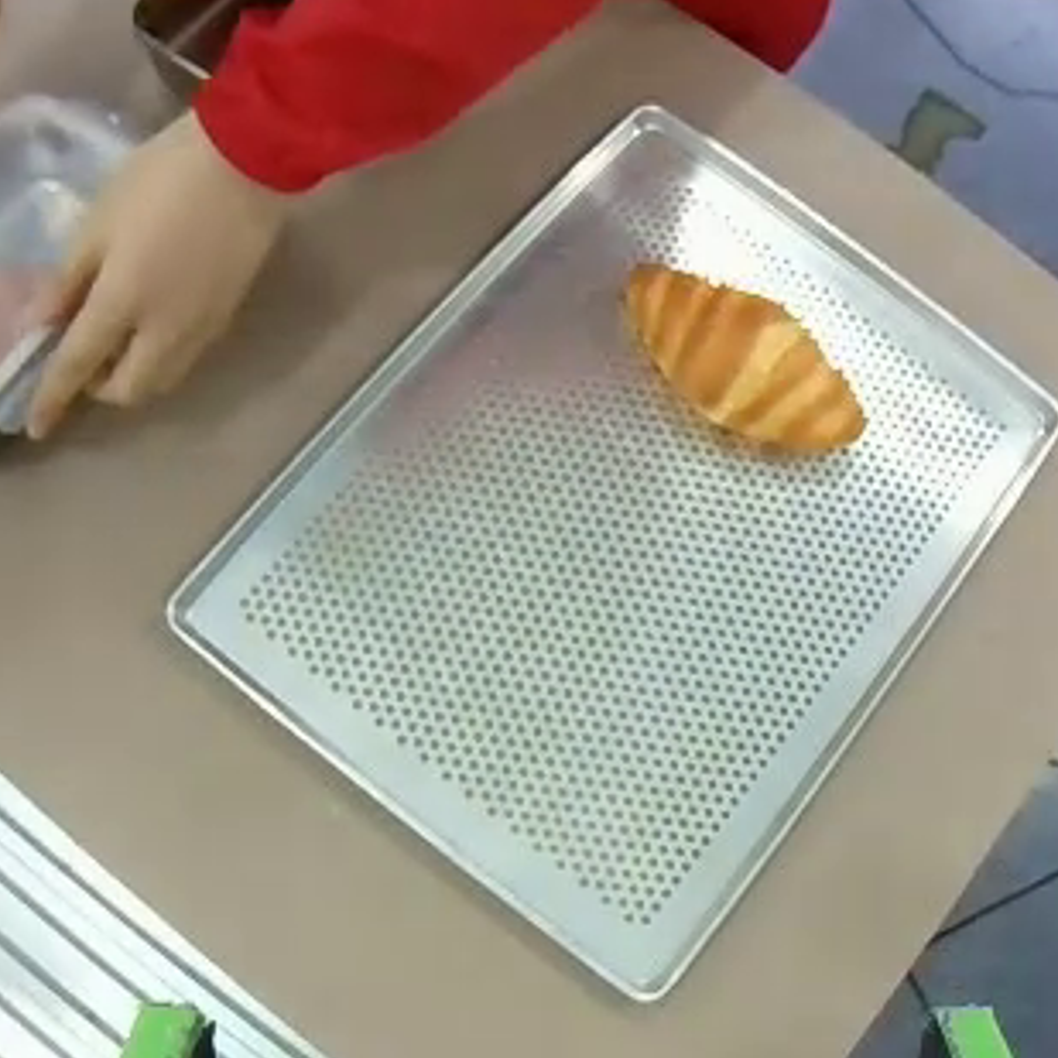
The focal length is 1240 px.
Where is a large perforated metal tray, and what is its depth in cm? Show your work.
Location: (587, 635)
Opposite edges: (394, 350), (864, 716)
Size in the image = sqrt((864 - 394)**2 + (716 - 350)**2) = 596 px
Real size ~ 30.9 cm
Depth = focal length * real size / size in the image = 1240 * 30.9 / 596 = 64.3 cm
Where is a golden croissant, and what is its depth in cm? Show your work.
Location: (731, 354)
Opposite edges: (631, 272), (845, 443)
Size in the image = sqrt((845 - 631)**2 + (443 - 272)**2) = 274 px
Real size ~ 14.4 cm
Depth = focal length * real size / size in the image = 1240 * 14.4 / 274 = 65.2 cm
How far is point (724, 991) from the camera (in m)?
0.590
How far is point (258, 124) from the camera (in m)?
0.480
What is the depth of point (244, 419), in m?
0.623
